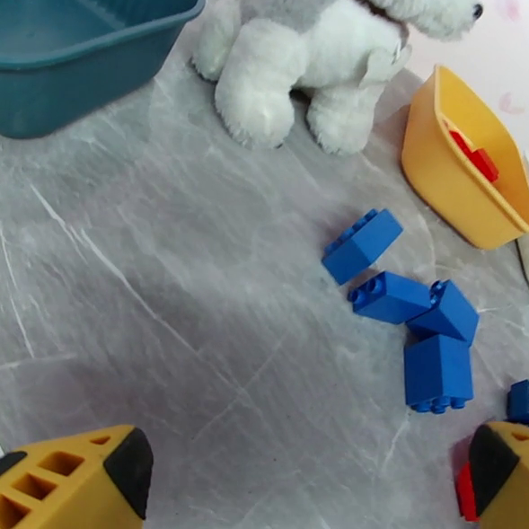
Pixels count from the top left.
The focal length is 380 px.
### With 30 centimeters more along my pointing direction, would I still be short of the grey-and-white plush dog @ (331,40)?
no

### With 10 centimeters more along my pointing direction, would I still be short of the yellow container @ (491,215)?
yes

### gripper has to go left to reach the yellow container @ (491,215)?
no

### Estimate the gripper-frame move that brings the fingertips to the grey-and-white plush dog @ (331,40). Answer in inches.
Move the gripper 0.4 inches right, 4.4 inches up and 7.0 inches forward.

